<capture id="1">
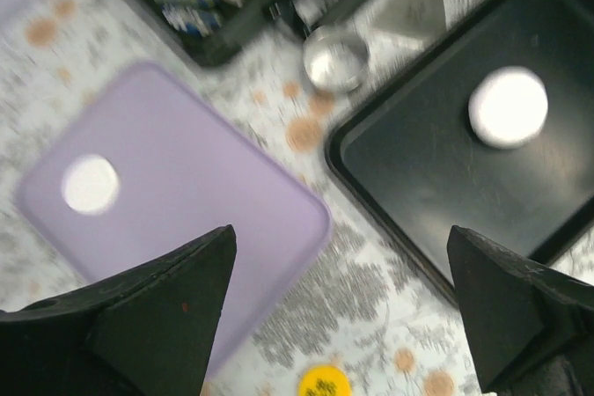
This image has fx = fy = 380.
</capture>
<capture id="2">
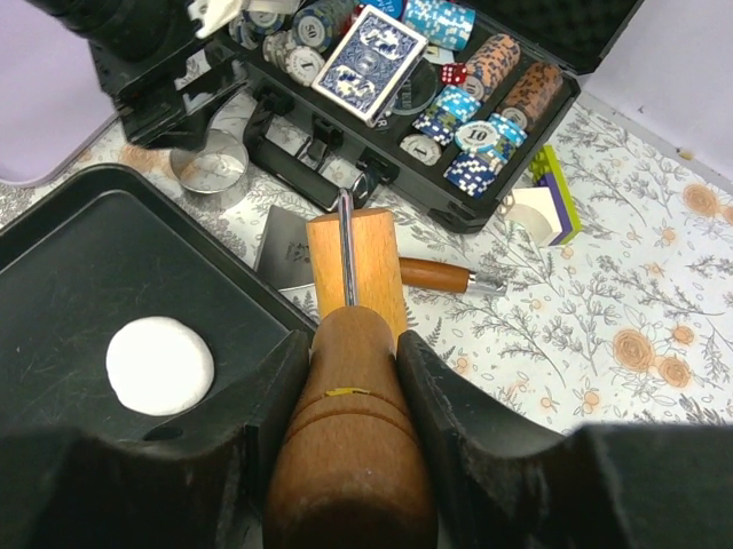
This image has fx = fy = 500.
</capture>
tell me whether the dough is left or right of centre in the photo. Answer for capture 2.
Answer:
Left
